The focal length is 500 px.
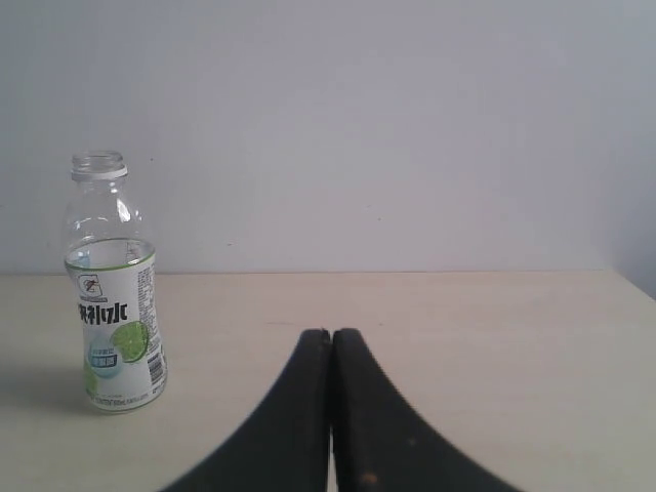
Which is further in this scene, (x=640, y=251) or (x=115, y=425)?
(x=640, y=251)

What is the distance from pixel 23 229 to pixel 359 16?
1.736 ft

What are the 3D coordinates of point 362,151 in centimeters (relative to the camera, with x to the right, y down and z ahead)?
(4.7, -10.0, 66.0)

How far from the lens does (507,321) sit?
597 mm

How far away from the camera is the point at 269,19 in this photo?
23.34 inches

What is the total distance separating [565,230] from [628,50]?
23.7cm

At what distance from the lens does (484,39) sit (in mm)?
603

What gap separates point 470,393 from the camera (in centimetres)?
47.5

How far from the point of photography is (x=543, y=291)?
26.38 inches

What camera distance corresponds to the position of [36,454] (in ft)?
1.33

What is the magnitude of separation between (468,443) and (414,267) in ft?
1.09

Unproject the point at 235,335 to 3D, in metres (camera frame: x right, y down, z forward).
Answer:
(-0.103, 0.122, 0.571)

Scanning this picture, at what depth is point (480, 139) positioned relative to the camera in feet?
2.14

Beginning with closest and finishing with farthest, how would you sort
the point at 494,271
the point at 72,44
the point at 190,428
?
the point at 190,428 → the point at 72,44 → the point at 494,271

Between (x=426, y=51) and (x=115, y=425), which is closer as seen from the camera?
(x=115, y=425)

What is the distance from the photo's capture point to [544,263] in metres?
0.72

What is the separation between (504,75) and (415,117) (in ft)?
0.38

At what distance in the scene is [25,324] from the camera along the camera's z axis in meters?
0.59

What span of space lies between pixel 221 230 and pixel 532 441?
459 mm

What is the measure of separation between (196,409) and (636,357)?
445 millimetres

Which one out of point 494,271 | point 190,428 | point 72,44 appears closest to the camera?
point 190,428

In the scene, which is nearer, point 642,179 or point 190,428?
point 190,428

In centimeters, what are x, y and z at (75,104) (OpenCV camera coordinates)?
(-31.1, -15.3, 63.1)
